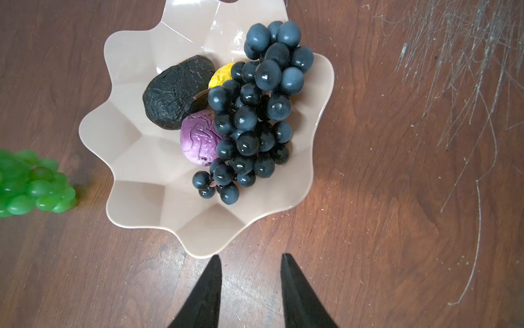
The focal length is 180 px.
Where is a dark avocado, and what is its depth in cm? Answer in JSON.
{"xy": [176, 92], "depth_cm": 18.9}
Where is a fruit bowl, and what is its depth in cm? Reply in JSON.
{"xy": [142, 195], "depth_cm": 20.2}
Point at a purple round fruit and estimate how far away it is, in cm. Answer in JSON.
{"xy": [198, 138], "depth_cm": 17.8}
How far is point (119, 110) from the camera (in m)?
0.223
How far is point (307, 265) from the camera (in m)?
0.202
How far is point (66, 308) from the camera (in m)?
0.256
